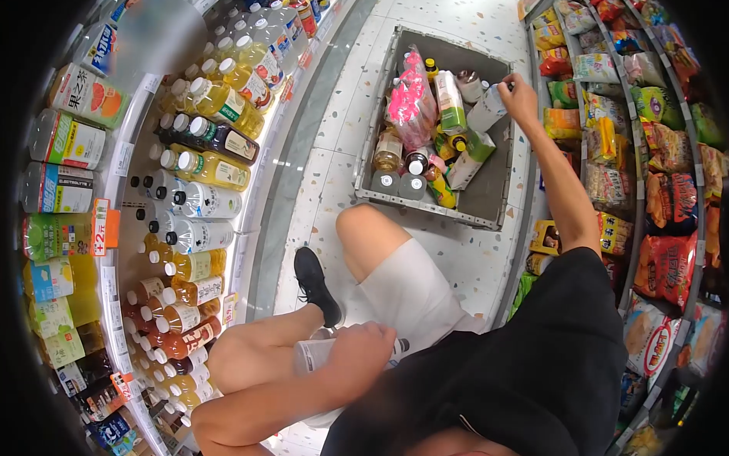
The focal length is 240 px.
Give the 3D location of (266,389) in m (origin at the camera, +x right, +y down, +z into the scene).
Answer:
(-0.147, 0.235, 0.265)

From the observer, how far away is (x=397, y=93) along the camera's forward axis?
502mm

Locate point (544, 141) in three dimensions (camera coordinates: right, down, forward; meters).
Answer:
(0.378, -0.187, 0.370)

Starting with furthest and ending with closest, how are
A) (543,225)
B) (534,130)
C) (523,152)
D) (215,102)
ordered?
(523,152), (543,225), (215,102), (534,130)

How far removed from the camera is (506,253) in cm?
85.9

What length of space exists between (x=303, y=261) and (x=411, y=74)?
70.2 centimetres

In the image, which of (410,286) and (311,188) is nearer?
(410,286)

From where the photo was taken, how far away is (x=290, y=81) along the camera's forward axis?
0.596 m

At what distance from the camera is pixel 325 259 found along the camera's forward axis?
880 millimetres

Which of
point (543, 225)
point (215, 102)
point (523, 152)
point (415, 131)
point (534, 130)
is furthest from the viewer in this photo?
point (523, 152)

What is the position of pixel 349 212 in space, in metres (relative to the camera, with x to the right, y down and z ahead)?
(-0.039, -0.039, 0.610)

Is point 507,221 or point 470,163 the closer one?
point 470,163

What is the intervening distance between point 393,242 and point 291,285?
0.524 m

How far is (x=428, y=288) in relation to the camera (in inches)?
20.03

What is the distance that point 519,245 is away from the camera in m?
0.830

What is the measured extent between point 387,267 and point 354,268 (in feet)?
0.325

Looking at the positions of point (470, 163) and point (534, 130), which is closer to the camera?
point (534, 130)

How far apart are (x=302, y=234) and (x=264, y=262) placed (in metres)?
0.202

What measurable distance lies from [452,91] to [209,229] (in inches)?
32.21

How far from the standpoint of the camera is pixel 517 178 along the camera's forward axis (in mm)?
845

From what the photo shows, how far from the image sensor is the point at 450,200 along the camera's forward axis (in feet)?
2.607

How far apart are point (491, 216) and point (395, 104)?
0.395m

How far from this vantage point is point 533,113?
387 millimetres
